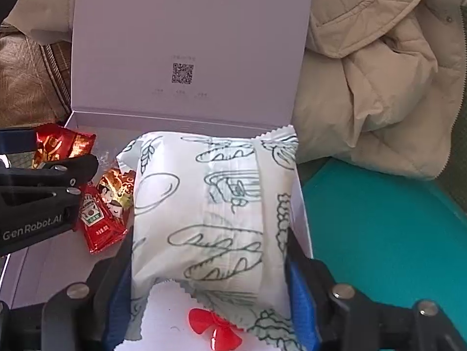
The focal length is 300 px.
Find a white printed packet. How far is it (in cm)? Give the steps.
Pixel: (210, 200)
Edges: (133, 244), (286, 240)
Size in the image = √((286 - 133)² + (244 - 240)²) = 153 px
Real size ≈ 5.3 cm
Depth = focal length · real size / size in the image = 300 · 5.3 / 153 = 10.4 cm
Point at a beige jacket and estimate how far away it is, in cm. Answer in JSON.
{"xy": [382, 81], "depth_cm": 28.2}
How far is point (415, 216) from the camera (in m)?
0.312
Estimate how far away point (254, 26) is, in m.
0.255
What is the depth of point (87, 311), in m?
0.072
